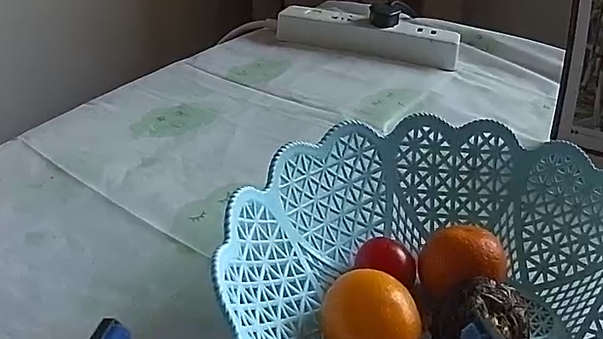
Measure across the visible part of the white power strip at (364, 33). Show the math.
Physical size ~ 18.6 cm
Endpoints: (277, 18), (458, 50)
Size in pixels = sqrt((458 - 277)**2 + (50 - 18)**2) = 184 px
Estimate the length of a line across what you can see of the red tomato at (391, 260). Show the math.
Physical size ~ 2.6 cm
Endpoints: (360, 247), (416, 271)
Size in pixels = sqrt((416 - 360)**2 + (271 - 247)**2) = 61 px
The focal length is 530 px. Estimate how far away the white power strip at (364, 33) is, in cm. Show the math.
Depth = focal length * physical size / size in pixels = 530 * 18.6 / 184 = 53.6 cm
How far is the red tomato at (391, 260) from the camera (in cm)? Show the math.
Depth = focal length * physical size / size in pixels = 530 * 2.6 / 61 = 22.6 cm
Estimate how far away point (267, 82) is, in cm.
43.7
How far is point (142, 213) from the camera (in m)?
0.284
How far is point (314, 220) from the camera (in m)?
0.240
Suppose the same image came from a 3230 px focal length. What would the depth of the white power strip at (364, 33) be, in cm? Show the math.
Depth = focal length * physical size / size in pixels = 3230 * 18.6 / 184 = 326.5 cm
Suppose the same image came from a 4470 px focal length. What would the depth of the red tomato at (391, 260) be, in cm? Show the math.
Depth = focal length * physical size / size in pixels = 4470 * 2.6 / 61 = 190.5 cm
